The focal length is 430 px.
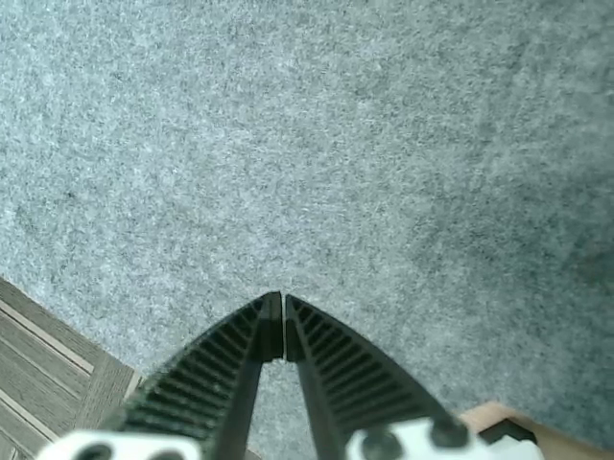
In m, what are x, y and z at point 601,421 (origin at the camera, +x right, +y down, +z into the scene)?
(0.127, 0.081, 0.185)

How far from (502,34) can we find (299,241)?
5.40 inches

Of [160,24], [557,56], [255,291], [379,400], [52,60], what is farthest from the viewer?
[52,60]

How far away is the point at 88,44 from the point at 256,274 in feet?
0.611

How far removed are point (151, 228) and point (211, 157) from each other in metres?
0.058

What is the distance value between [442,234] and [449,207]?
13 mm

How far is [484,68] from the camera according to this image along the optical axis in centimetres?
20.1

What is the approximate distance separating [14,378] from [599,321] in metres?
1.432

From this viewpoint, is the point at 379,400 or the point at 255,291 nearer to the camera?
the point at 379,400

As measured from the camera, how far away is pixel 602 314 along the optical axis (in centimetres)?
18.5

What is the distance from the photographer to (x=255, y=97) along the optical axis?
239mm

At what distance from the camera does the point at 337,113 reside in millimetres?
224

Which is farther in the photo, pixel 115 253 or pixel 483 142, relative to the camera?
pixel 115 253

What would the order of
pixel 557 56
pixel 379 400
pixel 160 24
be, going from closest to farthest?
pixel 379 400 → pixel 557 56 → pixel 160 24

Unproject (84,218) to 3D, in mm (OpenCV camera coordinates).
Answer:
(-142, -8, 279)

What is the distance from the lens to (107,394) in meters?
1.108

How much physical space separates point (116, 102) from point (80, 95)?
30mm

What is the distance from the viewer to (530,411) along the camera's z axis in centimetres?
19.2

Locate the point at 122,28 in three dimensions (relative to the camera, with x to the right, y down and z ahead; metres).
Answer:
(-0.114, -0.126, 0.269)

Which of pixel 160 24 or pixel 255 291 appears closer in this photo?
pixel 255 291

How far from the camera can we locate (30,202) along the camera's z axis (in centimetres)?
29.4

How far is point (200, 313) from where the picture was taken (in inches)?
9.87

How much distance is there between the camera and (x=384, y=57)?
0.216 metres
